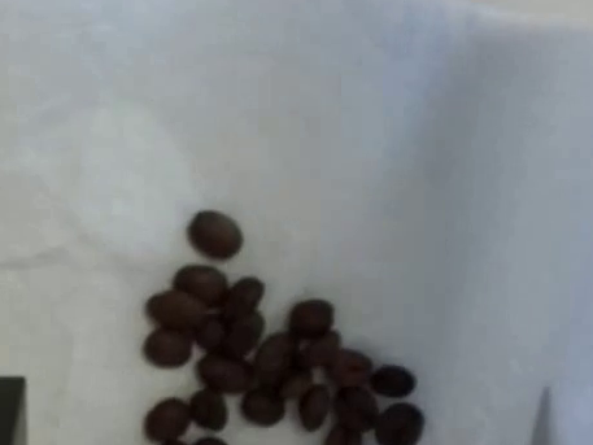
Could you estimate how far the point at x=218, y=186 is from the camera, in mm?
183 mm
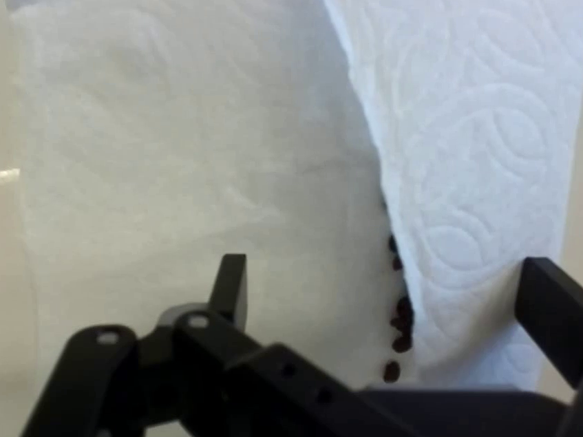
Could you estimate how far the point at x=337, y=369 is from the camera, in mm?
212 mm
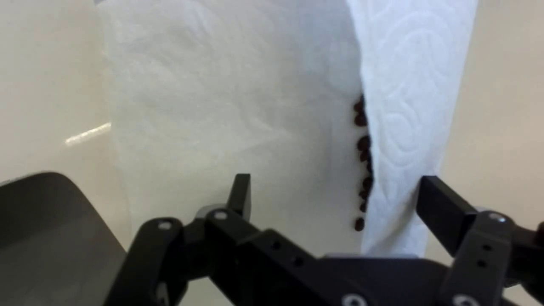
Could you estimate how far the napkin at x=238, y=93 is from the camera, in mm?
171 mm
